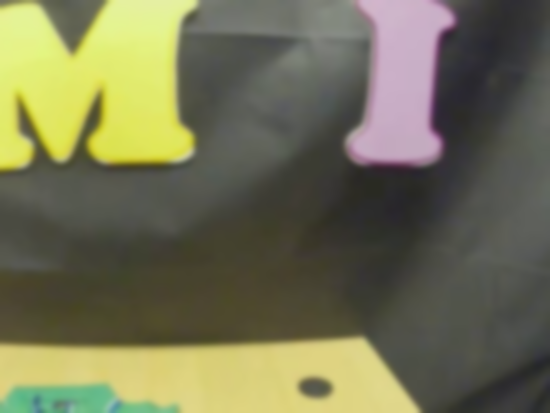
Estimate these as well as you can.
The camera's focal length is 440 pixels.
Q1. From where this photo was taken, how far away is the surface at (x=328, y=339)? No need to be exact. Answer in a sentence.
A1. In camera coordinates, the surface at (x=328, y=339) has a depth of 736 millimeters.

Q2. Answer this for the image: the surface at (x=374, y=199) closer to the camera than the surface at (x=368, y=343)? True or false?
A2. true

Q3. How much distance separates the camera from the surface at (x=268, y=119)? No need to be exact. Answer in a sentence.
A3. The estimated depth of the surface at (x=268, y=119) from the camera is 582 millimeters.

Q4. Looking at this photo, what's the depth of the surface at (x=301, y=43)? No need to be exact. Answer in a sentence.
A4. From the lens, the surface at (x=301, y=43) is about 571 millimeters away.

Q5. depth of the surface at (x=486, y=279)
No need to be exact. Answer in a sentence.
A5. The depth of the surface at (x=486, y=279) is 656 millimeters.

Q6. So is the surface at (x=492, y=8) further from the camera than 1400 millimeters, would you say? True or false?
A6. false

